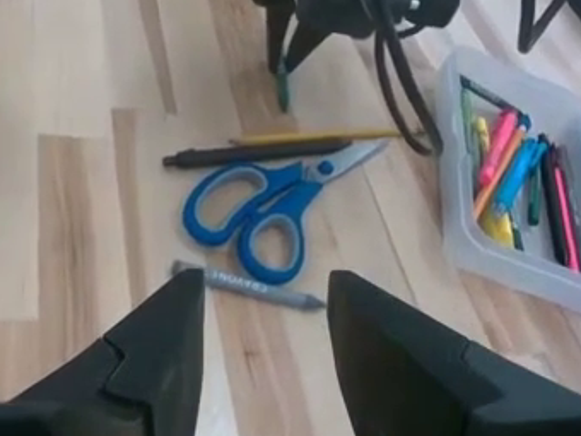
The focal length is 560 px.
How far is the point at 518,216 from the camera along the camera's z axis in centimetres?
44.0

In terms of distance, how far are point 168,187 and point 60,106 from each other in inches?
3.21

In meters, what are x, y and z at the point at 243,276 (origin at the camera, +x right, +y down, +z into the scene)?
(-0.027, 0.032, 0.307)

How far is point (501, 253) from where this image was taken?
14.31 inches

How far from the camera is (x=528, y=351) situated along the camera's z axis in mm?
374

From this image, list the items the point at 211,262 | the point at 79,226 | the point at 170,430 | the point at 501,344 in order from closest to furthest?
the point at 170,430 < the point at 79,226 < the point at 211,262 < the point at 501,344

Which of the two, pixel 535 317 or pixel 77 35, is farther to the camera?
pixel 535 317

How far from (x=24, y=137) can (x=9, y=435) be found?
295mm

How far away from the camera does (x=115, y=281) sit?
27.1cm

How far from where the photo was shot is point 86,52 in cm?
34.8

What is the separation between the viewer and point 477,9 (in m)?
0.643

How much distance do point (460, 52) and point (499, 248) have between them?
205 mm

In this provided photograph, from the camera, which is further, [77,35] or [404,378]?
[77,35]

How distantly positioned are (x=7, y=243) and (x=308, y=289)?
16.4 cm

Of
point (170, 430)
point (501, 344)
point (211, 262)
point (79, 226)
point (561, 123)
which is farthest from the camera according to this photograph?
point (561, 123)

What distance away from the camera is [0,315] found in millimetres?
236

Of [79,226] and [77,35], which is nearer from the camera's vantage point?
[79,226]

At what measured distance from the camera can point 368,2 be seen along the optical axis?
0.311 m

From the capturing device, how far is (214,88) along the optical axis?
0.382 metres

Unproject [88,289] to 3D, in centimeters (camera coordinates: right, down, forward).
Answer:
(-9.9, 3.5, 26.2)

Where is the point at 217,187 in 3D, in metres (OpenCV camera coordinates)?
(-0.045, -0.019, 0.334)

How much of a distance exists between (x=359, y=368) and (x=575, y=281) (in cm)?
32.6

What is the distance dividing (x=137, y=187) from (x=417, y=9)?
8.74 inches
